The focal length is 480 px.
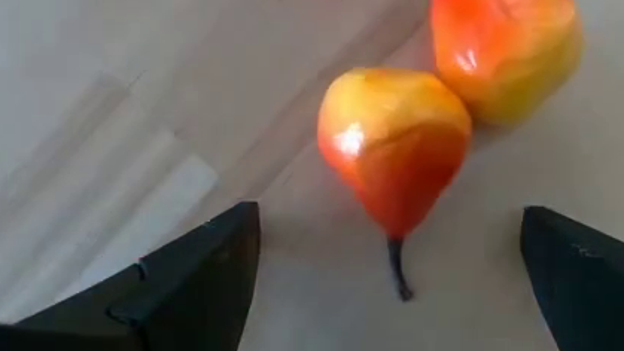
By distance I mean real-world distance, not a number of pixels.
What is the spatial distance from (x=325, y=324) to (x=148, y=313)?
0.05 metres

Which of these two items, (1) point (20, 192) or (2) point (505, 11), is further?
(1) point (20, 192)

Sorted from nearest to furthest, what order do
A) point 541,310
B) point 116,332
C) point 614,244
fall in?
point 116,332
point 614,244
point 541,310

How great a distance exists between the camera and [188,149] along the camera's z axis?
0.12 m

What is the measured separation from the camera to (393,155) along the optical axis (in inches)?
3.39

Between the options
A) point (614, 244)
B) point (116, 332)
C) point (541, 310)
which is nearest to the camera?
point (116, 332)

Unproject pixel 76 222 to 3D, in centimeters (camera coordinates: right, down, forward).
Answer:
(-5.4, 1.1, 11.5)

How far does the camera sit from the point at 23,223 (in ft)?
0.38

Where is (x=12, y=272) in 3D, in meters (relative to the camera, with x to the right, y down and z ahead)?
(-0.067, 0.022, 0.114)

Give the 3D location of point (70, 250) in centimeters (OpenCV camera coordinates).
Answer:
(-5.5, 1.7, 11.4)

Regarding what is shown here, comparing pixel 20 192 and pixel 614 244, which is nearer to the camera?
pixel 614 244

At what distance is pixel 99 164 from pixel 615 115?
123 millimetres

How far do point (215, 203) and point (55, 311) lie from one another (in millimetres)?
52

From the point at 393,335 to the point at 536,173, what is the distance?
4.9 centimetres

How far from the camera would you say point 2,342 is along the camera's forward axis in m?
0.04

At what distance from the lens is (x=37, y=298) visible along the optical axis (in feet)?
0.37

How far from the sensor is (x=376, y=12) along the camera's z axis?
0.12 m

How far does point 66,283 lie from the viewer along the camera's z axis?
11.3 cm

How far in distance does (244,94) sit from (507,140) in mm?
63

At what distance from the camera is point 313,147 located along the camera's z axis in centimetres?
11.3

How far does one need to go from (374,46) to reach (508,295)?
6.5cm

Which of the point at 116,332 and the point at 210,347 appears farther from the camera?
the point at 210,347

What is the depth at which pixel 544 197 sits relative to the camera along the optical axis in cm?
10.8
